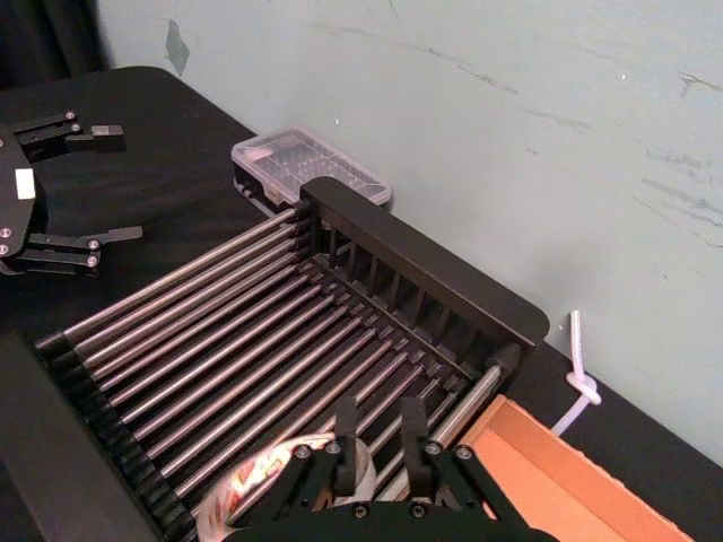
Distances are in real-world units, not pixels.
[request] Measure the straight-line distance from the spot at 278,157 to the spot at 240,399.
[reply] Best guess: 25.2 centimetres.
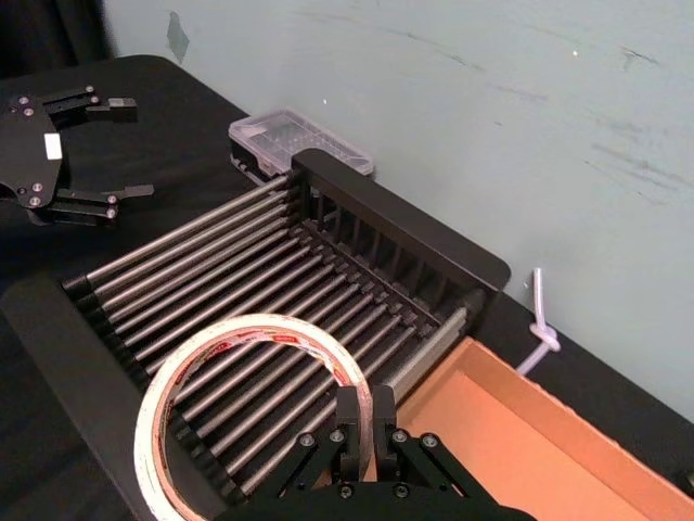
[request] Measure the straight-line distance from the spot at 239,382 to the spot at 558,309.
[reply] Best guess: 28.6 centimetres.
